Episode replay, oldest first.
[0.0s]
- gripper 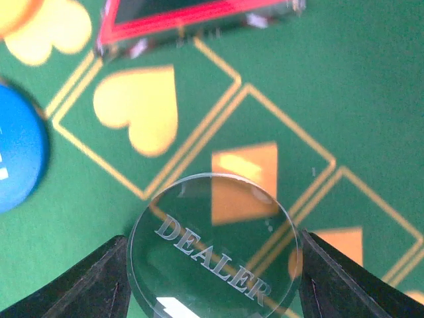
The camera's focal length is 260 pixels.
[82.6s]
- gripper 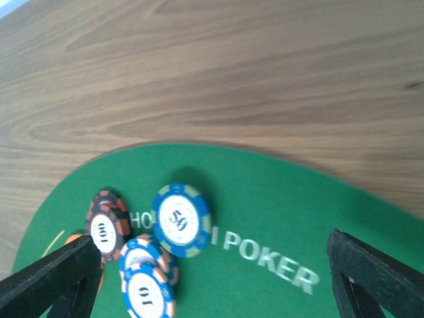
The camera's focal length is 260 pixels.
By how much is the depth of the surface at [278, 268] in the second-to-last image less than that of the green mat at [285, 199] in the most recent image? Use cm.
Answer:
2.5 cm
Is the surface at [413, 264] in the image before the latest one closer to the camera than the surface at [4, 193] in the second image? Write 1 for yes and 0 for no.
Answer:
1
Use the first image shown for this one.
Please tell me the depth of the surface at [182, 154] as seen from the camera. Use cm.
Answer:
9.3 cm
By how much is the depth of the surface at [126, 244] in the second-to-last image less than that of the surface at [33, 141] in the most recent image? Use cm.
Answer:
15.4 cm
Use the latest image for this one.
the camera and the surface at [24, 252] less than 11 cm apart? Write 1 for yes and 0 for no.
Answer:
0
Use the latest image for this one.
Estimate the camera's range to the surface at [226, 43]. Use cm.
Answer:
13.7 cm
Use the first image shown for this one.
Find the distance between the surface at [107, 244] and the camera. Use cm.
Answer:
8.3 cm
